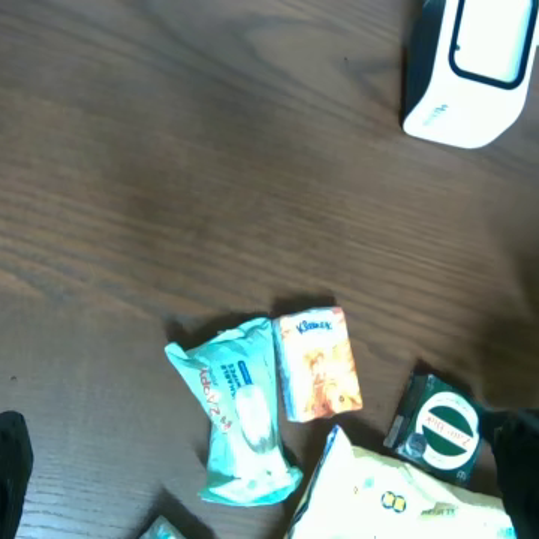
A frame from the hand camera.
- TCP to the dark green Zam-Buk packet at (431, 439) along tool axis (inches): 7.7
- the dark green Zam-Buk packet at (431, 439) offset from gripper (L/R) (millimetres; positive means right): 128
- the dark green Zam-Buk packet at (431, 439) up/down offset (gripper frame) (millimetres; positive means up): -197
